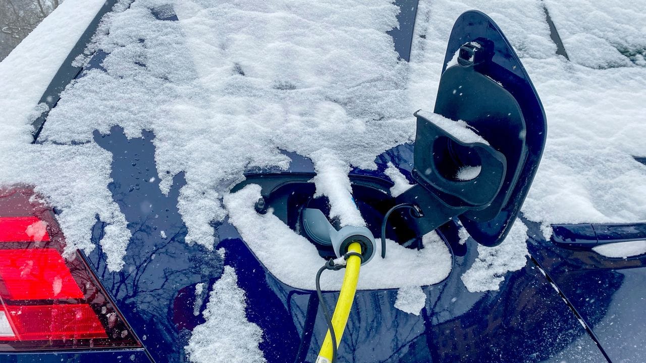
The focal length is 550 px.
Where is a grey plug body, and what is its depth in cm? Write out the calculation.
Location: (338, 236)
Edge pixels: (303, 220), (375, 250)
Span in pixels = √((375 − 303)² + (250 − 220)²) = 78 px
Actual span ≈ 7.5 cm
Distance from the camera = focal length × actual span / span in pixels = 550 × 7.5 / 78 = 52.9 cm
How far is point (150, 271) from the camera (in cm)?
53.2
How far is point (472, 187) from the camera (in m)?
0.53
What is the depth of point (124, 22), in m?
0.73
